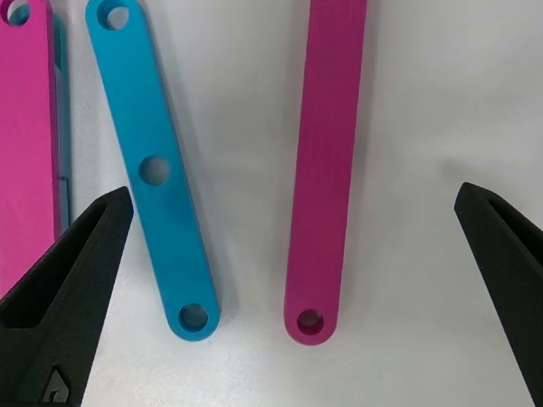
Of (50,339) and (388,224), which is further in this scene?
(388,224)

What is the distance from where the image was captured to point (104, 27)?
13.5 centimetres

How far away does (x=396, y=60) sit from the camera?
0.142m

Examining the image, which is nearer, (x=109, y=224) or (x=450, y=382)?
(x=109, y=224)

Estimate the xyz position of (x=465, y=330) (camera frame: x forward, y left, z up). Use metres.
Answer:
(0.147, -0.067, -0.044)

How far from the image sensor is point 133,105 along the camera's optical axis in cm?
13.6

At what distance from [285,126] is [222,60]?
30 millimetres

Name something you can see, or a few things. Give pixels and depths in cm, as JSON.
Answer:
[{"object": "blue bar", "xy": [154, 167], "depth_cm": 14.0}]

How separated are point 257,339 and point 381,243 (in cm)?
5.4

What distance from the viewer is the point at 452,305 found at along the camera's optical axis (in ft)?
0.479

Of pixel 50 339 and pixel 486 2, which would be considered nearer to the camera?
pixel 50 339

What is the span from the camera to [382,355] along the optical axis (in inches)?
5.78

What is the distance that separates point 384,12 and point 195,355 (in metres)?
0.133

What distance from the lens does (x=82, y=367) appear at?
89 mm

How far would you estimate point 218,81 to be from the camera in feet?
0.466

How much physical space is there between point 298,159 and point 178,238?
0.154ft

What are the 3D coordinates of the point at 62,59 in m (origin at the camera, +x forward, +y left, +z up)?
(0.141, 0.070, 0.048)

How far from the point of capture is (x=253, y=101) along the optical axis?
5.61 inches
